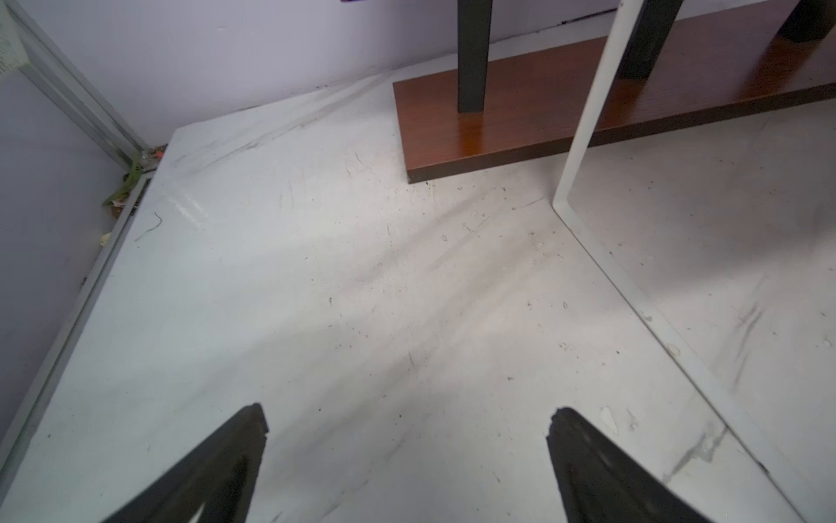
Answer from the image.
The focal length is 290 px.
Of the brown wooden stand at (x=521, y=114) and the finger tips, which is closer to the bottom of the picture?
The finger tips.
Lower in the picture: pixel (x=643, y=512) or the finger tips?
Pixel (x=643, y=512).
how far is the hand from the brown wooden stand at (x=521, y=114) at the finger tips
27.2 centimeters.
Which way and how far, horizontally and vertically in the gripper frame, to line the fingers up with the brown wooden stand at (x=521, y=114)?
Right: 10.3 centimeters, up: 7.6 centimeters.
